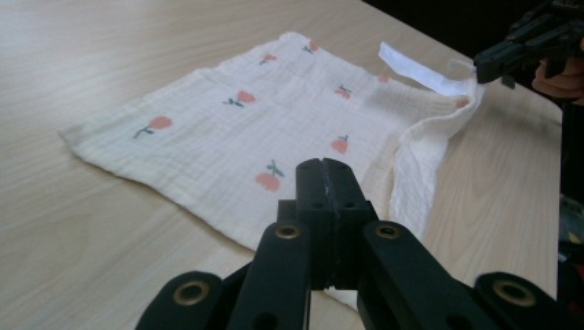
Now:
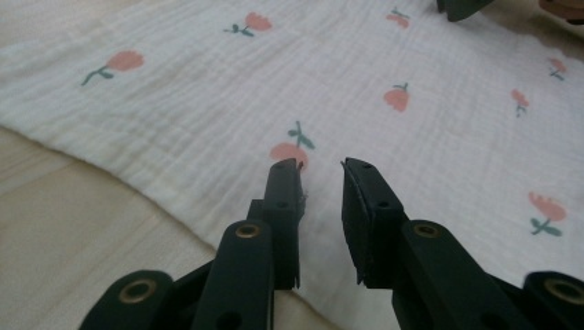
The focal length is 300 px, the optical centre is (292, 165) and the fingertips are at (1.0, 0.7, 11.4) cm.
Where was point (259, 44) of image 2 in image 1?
[247, 111]
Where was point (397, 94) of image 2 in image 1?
[340, 142]
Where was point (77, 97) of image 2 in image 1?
[132, 145]
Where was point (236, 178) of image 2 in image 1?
[234, 193]
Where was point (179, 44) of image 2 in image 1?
[194, 112]
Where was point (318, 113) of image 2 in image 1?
[287, 155]
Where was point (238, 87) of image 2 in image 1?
[234, 139]
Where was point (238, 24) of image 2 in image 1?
[233, 98]
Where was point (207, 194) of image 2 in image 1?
[216, 202]
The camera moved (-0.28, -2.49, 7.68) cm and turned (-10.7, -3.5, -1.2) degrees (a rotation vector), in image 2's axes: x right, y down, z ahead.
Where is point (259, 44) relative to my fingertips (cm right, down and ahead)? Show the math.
In image 1: (247, 111)
Lens distortion: small
With the camera's turn undone = (247, 111) rotated by (10.7, 3.5, 1.2) degrees = (266, 50)
Disparity in x = 266 - 259 = 7 px, too small to triangulate
Depth by eye ≈ 17.4 cm
Right of the camera = (x - centre x) × depth / focal length = (259 - 292) × 17.4 / 300 = -1.9 cm
Down from the camera = (y - centre y) × depth / focal length = (44 - 165) × 17.4 / 300 = -7.0 cm
Offset = (right, down, depth) - fingertips = (-1.9, -7.0, 17.4) - (1.0, 0.7, 11.4) = (-2.9, -7.7, 6.0) cm
If I closed now, would that point be between the fingertips? no
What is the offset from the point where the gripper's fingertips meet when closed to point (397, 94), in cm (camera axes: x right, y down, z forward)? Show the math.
In image 1: (340, 142)
Lens distortion: small
With the camera's turn undone = (340, 142) rotated by (10.7, 3.5, 1.2) degrees = (362, 85)
Disparity in x = 362 - 397 = -35 px
Pixels from centre = 362 - 292 = 70 px
Depth = (focal length × move right - pixels from centre × move ahead) / disparity = (300 × (-0.28) - 70 × 7.68) / (-35) = (-84 - 537.6) / (-35) = -621.6 / (-35) = 17.8 cm
Right of the camera = (x - centre x) × depth / focal length = (397 - 292) × 17.8 / 300 = 6.2 cm
Down from the camera = (y - centre y) × depth / focal length = (94 - 165) × 17.8 / 300 = -4.2 cm
Offset = (right, down, depth) - fingertips = (6.2, -4.2, 17.8) - (1.0, 0.7, 11.4) = (5.2, -4.9, 6.4) cm
If I closed now, would that point be between the fingertips? no
